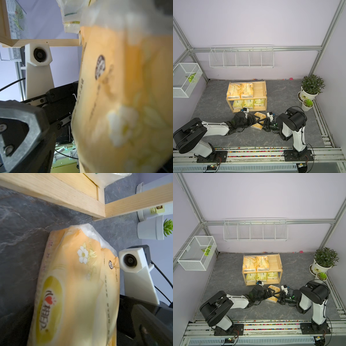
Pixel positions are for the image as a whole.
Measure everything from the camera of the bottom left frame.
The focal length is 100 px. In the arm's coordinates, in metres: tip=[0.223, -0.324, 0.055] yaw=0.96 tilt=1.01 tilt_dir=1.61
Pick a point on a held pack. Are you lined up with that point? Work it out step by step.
Held pack: at (75, 280)
Going straight down, the gripper lands at: (54, 300)
Gap right in the image: about -0.012 m (measured parallel to the ground, though from here the point appears right of the landing spot)
Gap up in the image: about 0.028 m
Image right, in the arm's axes = (cos(yaw), sin(yaw)) = (cos(0.96), sin(0.96)) = (0.574, 0.819)
Image up, in the arm's axes = (-sin(yaw), cos(yaw)) = (-0.819, 0.574)
Move = gap right * image right + gap up * image up = -0.012 * (0.574, 0.819) + 0.028 * (-0.819, 0.574) = (-0.030, 0.006) m
New position = tip + move = (0.223, -0.324) + (-0.030, 0.006) = (0.193, -0.318) m
Length of the move = sqrt((-0.030)^2 + 0.006^2) = 0.031 m
Lined up (within 0.02 m)? 0.031 >= 0.02, so no
